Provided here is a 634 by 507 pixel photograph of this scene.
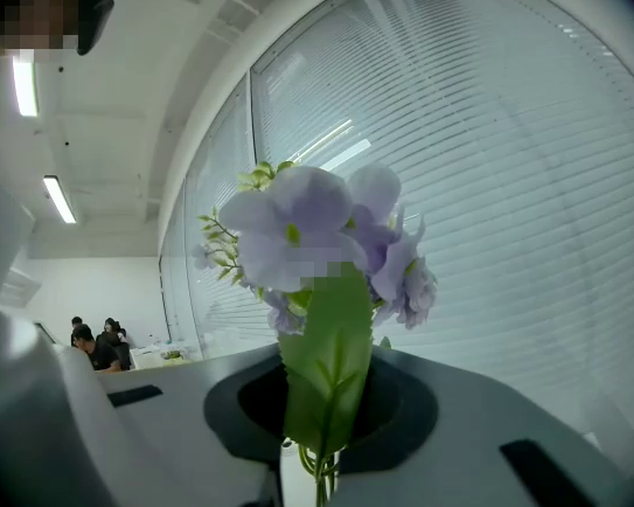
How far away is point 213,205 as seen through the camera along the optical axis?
83.6cm

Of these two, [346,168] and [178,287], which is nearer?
[346,168]

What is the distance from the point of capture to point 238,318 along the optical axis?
2.162 ft

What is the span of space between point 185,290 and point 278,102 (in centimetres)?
151.3

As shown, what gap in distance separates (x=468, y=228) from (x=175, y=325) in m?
2.935

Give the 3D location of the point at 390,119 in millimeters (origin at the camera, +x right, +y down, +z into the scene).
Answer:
(147, -276, 294)

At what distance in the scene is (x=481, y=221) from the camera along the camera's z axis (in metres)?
0.207

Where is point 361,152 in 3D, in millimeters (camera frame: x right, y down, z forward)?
(92, -216, 338)

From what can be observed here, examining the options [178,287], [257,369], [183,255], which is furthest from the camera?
[178,287]

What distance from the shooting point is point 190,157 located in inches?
49.19

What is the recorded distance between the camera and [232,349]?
72.8cm

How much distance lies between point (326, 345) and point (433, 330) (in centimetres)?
27.9

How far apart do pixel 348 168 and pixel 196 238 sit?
42.53 inches

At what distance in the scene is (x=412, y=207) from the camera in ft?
0.911

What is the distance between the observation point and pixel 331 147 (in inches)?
15.22

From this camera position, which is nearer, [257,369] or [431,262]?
[257,369]

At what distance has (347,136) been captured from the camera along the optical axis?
1.175 feet

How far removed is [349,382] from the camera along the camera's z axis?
0.230 feet

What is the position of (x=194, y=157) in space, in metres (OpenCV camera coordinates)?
(-1.044, -0.813, 1.232)

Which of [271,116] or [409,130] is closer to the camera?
[409,130]

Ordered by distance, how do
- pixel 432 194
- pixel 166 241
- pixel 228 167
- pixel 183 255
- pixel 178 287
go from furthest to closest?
pixel 166 241, pixel 178 287, pixel 183 255, pixel 228 167, pixel 432 194

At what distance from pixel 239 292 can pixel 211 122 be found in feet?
4.162

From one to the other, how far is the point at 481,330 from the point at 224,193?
0.957m
